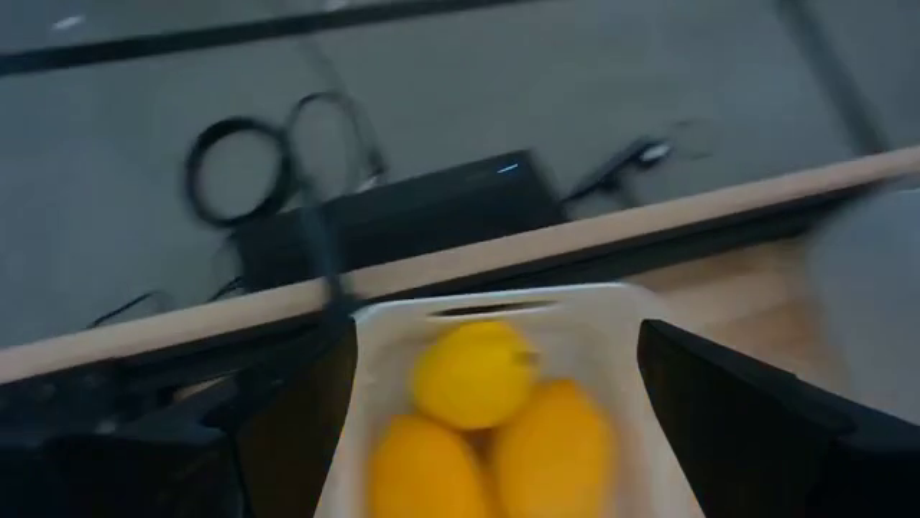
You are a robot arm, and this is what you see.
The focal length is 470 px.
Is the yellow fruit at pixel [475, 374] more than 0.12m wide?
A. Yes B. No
B
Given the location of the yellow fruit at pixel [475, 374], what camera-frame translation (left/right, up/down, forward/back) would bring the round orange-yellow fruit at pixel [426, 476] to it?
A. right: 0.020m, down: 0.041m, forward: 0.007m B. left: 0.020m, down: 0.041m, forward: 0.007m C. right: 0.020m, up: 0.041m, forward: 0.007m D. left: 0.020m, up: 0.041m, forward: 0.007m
C
